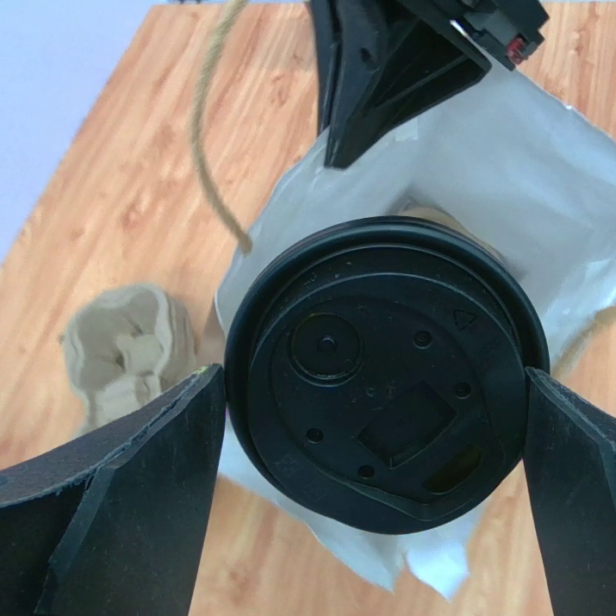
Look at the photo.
Q: Not the length, the width: how wide is the round black plastic lid?
1. 0.077 m
2. 0.047 m
A: 1. 0.077 m
Q: What is the distance between the camera and the round black plastic lid?
1. 0.136 m
2. 0.607 m
3. 1.281 m
4. 0.288 m
A: 1. 0.136 m
